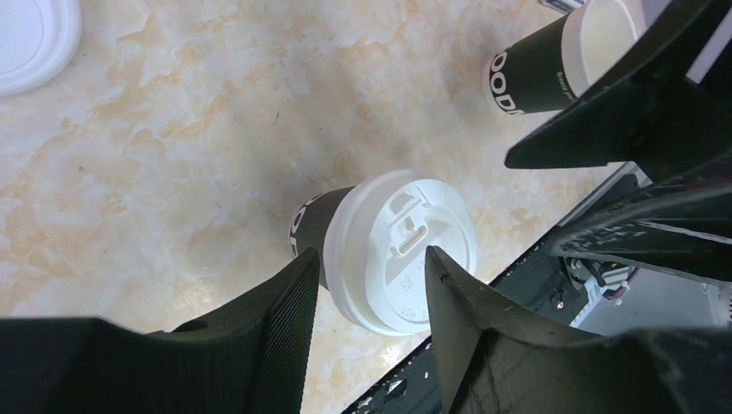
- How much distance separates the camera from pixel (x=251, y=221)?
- Around 26.2 centimetres.
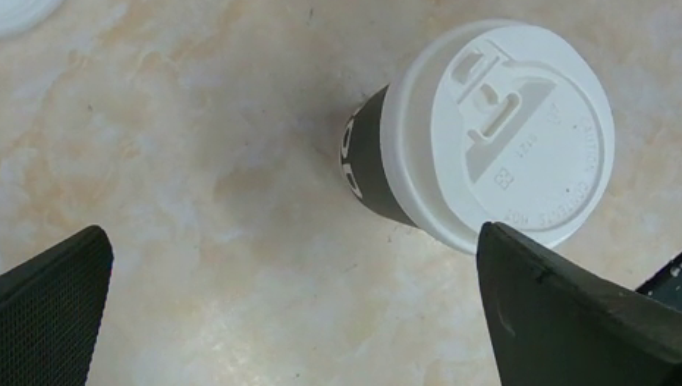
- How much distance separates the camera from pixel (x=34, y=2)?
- Around 27.0 centimetres.
